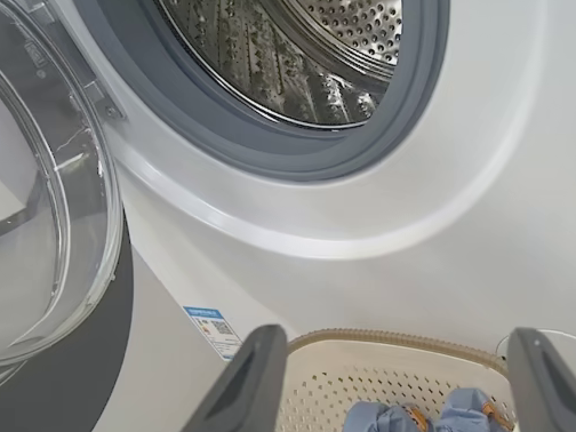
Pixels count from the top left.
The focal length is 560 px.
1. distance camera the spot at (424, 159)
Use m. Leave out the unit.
0.422
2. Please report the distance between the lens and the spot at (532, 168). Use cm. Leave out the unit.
35.5
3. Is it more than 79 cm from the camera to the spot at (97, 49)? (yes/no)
No
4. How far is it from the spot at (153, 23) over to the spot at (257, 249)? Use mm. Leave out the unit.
223
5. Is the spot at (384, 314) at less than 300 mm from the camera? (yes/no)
No
